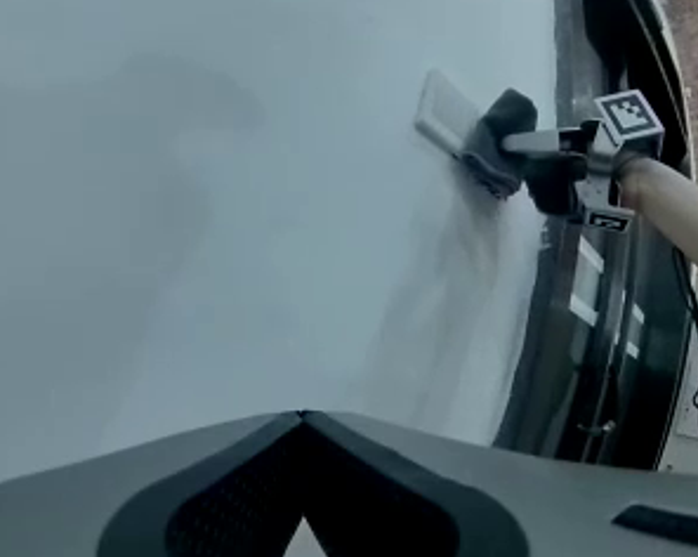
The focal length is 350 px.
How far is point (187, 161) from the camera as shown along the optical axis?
24.2 centimetres

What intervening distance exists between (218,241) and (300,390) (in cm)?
15.1

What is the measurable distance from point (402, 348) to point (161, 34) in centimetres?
37.3

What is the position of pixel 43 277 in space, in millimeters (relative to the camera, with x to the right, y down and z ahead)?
(-205, 7, 192)

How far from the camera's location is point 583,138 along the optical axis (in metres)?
0.36

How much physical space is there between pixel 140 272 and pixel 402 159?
27.8cm

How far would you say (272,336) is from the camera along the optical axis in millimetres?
296

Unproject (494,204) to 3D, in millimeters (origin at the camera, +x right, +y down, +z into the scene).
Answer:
(200, -97, 470)

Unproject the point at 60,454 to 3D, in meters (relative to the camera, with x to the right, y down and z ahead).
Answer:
(-0.204, 0.139, 0.204)

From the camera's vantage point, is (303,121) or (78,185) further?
(303,121)

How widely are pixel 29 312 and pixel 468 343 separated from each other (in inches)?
17.78

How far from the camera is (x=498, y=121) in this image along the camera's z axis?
420 mm

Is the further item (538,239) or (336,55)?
(538,239)

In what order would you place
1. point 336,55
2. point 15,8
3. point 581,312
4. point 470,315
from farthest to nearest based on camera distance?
point 581,312 → point 470,315 → point 336,55 → point 15,8

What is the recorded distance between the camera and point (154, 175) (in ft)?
0.75

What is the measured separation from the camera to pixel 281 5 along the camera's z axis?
0.885ft

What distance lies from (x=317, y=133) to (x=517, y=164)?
280 mm

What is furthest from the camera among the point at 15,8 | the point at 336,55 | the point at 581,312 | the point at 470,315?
the point at 581,312

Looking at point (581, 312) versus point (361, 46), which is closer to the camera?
point (361, 46)

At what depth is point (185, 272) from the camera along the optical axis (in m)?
0.25

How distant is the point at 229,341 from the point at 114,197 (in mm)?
141

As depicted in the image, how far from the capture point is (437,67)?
1.289ft

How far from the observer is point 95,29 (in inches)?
7.29
